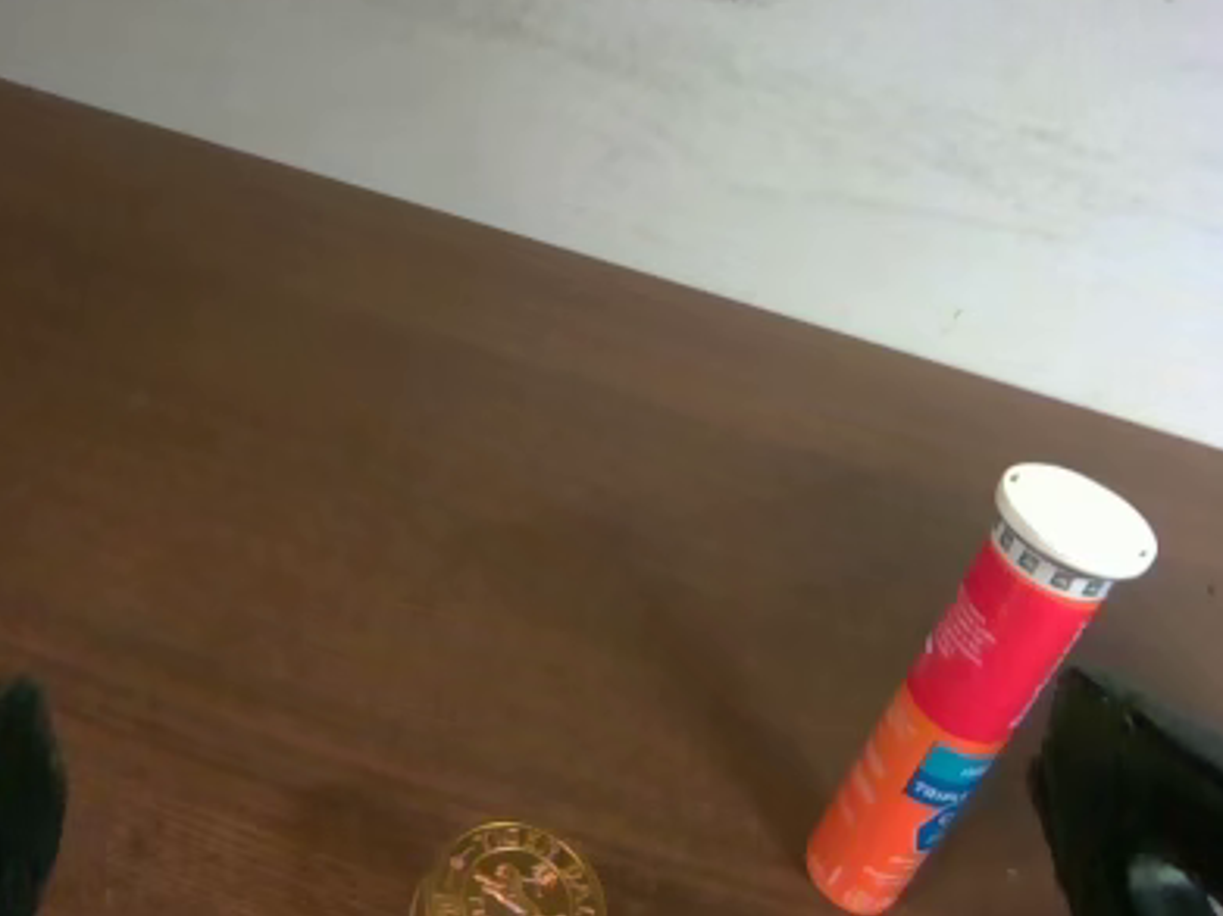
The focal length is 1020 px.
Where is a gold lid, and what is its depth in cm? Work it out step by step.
Position in the image: (511, 880)
Edges: (430, 875), (592, 875)
Size in the image = 592 - 430 = 162 px
Physical size ≈ 4.3 cm
Distance from the camera = focal length * physical size / size in the image = 1020 * 4.3 / 162 = 27.1 cm
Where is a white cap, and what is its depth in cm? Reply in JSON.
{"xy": [1074, 520], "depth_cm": 21.4}
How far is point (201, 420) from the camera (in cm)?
40.5
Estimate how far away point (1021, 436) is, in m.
0.556
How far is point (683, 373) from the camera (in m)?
0.531
